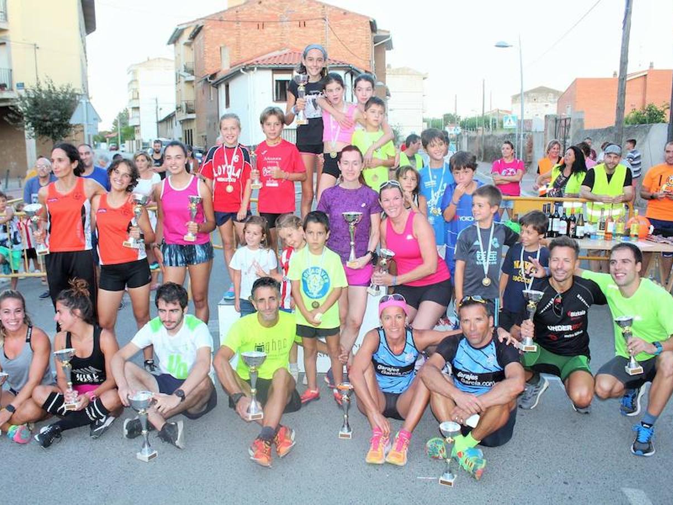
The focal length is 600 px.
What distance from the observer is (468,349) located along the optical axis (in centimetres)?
445

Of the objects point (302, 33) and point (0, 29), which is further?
point (302, 33)

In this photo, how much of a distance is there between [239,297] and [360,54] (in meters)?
41.2

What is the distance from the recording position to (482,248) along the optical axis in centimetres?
533

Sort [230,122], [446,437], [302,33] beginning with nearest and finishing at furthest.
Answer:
[446,437] < [230,122] < [302,33]

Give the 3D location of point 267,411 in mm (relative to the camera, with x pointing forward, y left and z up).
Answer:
(4420, 510, -1169)

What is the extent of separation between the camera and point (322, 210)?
575cm

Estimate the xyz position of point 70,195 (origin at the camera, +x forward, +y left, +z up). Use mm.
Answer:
(5495, 2450, 524)

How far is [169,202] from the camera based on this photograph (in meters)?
5.74

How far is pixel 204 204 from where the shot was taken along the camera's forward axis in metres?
5.83

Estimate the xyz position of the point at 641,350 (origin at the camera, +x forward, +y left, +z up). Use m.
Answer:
(4.46, -2.23, -0.72)

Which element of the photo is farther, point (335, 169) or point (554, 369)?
point (335, 169)

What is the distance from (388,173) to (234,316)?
93.5 inches

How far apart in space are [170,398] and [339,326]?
1.60 m

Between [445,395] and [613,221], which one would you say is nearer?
[445,395]

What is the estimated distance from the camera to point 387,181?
5938 millimetres

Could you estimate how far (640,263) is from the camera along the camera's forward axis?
480 cm

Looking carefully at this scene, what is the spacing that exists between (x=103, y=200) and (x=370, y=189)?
2.47 meters

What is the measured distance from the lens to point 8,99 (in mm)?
33980

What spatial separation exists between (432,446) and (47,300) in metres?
6.84

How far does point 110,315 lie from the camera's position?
18.1ft

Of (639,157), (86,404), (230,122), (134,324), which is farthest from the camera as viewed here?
(639,157)

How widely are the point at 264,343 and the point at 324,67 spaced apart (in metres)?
3.52
